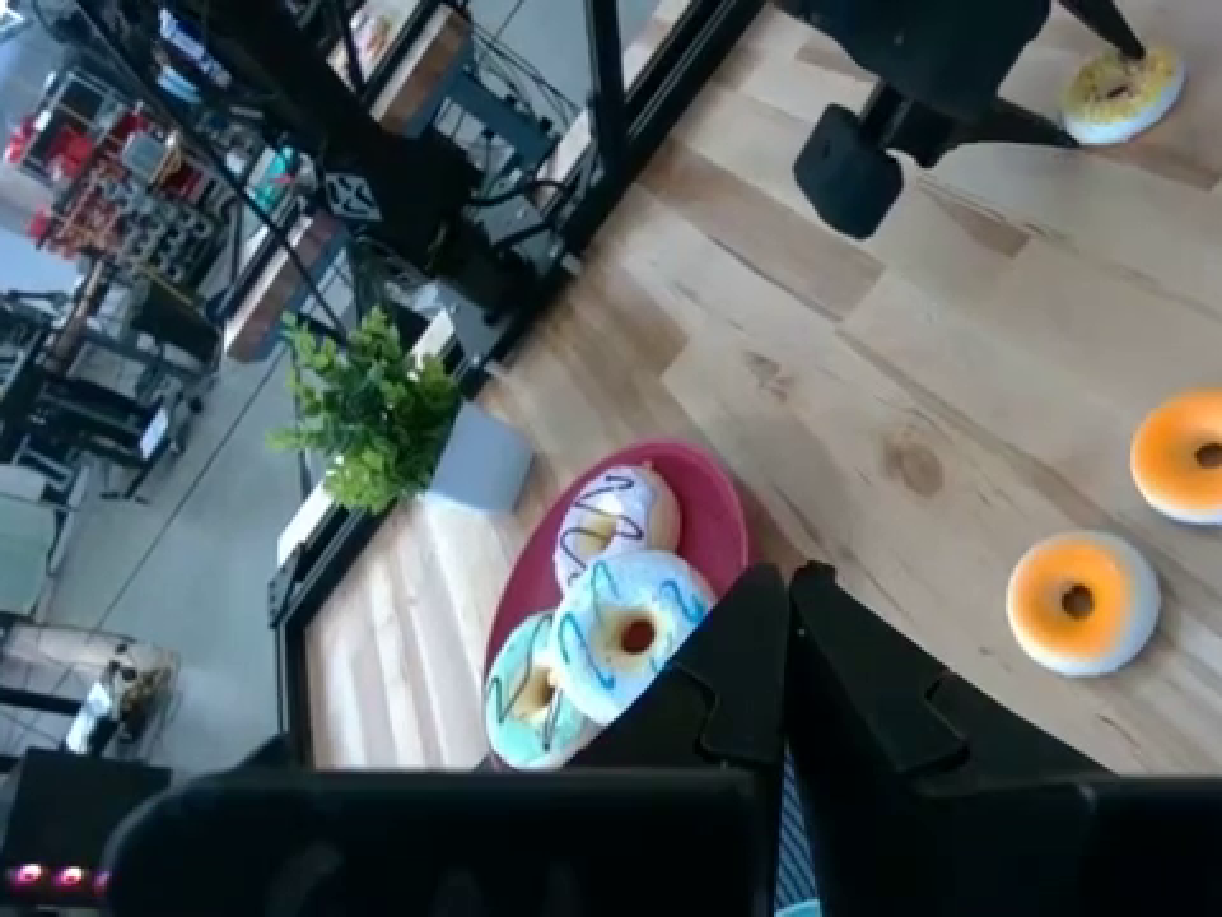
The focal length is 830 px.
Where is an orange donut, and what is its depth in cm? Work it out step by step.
Location: (1218, 436)
Opposite edges: (1216, 390), (1216, 523)
Size in pixels = 523 - 390 = 133 px
Actual size: about 4.6 cm
Depth = focal length * actual size / size in pixels = 830 * 4.6 / 133 = 28.7 cm
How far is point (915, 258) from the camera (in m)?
0.418
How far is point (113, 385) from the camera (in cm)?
505.0
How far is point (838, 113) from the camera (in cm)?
36.7
